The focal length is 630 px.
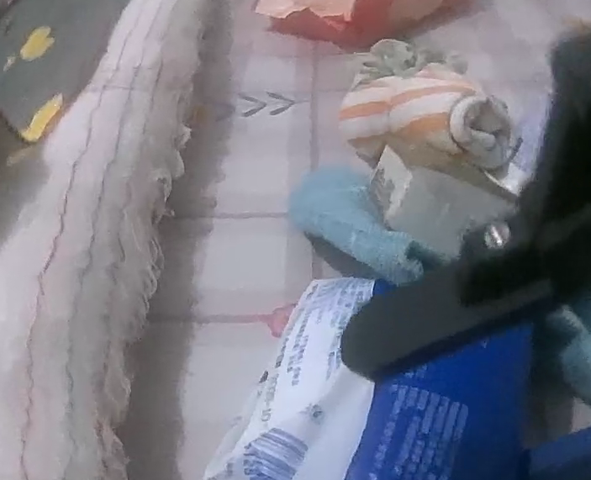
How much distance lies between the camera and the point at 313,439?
0.478 ft

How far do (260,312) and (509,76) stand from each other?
11.02 inches

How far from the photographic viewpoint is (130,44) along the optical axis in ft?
1.259

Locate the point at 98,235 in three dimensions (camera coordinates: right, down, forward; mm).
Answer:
(-80, -4, 246)

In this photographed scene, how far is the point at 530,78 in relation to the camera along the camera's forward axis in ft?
1.402

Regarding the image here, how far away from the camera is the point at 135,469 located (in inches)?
8.27

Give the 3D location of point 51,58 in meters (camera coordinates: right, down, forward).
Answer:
(-0.185, -0.140, 0.432)

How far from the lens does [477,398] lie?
154 millimetres

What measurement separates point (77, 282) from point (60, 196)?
5.0cm

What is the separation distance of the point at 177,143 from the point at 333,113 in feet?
0.382

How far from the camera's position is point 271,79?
0.461 meters

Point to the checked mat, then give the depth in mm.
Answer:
[259,187], 344 mm

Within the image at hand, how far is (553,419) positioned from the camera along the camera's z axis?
0.207 m

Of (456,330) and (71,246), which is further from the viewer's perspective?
(71,246)

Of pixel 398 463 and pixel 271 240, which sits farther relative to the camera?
pixel 271 240

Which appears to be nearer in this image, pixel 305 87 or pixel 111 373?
pixel 111 373

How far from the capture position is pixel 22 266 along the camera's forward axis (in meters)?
0.219

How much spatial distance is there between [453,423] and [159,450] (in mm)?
117
